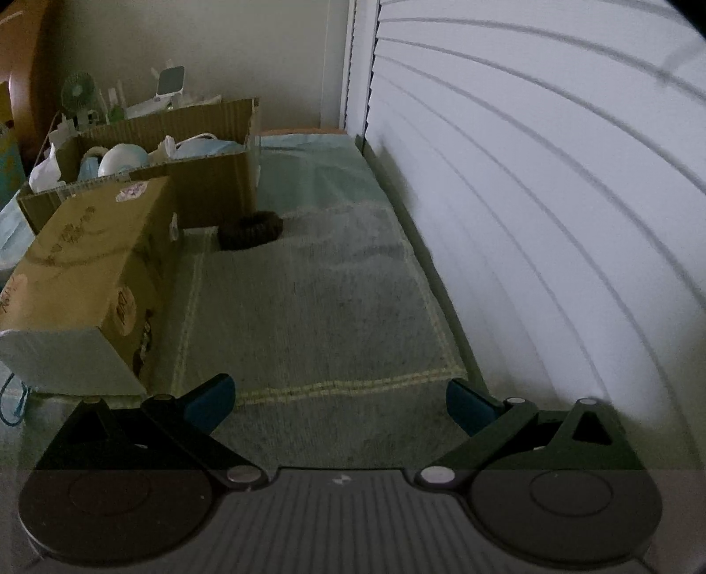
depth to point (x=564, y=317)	11.1 cm
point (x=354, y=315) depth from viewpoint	18.4 cm
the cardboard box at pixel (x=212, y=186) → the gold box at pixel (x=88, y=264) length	11.4 cm
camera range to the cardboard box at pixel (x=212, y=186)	21.3 cm
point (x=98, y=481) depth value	4.1 cm
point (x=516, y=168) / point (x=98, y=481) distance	18.4 cm
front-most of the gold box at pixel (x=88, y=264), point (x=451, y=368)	the gold box at pixel (x=88, y=264)
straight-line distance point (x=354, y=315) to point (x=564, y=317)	11.0 cm
